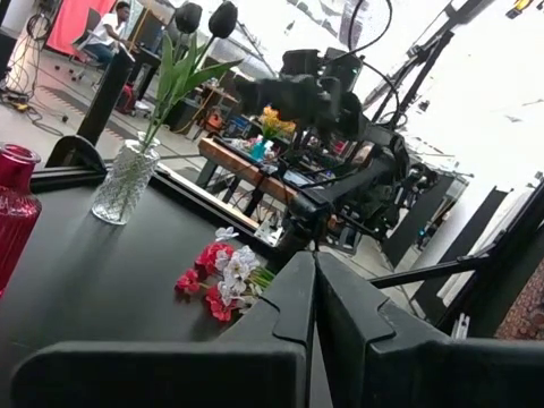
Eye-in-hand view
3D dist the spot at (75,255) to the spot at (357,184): 0.557 metres
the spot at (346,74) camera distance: 0.597 metres
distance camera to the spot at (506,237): 0.717 metres
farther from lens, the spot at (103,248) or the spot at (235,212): The spot at (235,212)
